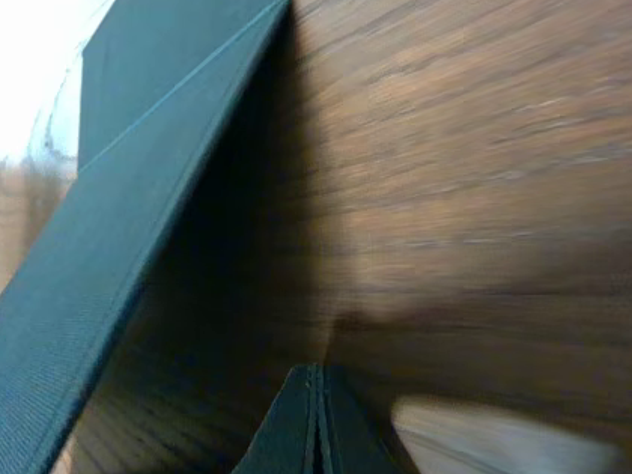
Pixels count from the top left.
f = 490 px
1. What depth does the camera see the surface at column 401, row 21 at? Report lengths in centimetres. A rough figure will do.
9
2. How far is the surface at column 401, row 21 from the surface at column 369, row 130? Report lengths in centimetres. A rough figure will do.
2
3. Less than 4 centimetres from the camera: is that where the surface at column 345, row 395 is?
no
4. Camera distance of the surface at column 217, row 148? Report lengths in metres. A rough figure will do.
0.15
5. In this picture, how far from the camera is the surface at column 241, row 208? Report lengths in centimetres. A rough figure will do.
14
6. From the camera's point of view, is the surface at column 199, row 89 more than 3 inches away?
yes
